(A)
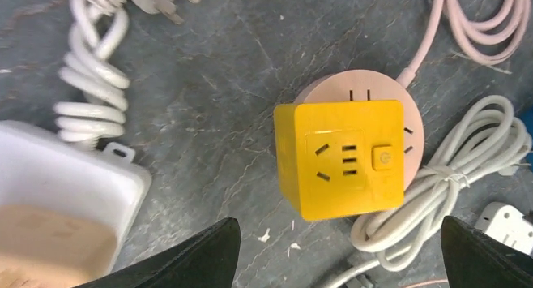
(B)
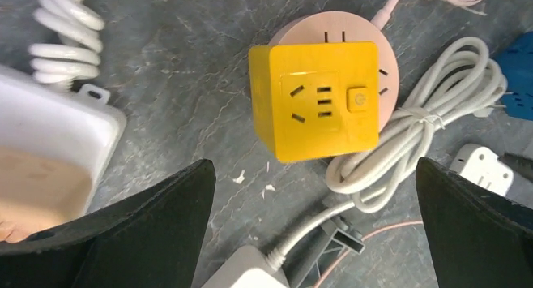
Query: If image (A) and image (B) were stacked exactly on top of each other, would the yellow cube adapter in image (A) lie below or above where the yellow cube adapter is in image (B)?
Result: below
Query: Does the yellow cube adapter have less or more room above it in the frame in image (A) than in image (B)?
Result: more
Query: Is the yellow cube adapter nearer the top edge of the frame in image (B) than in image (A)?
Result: yes
